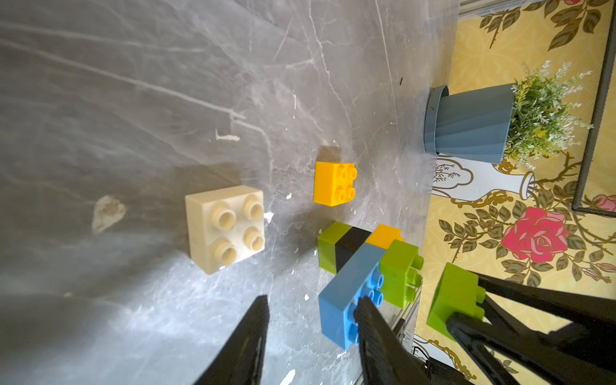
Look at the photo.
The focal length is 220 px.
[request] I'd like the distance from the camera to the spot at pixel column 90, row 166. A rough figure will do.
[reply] 8 centimetres
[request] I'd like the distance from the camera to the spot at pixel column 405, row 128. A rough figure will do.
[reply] 34 centimetres
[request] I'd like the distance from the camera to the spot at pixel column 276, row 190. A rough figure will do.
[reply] 15 centimetres
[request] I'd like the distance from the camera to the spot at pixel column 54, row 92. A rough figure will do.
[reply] 7 centimetres
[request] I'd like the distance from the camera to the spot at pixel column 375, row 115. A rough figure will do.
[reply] 25 centimetres
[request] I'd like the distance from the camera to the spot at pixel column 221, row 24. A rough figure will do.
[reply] 10 centimetres
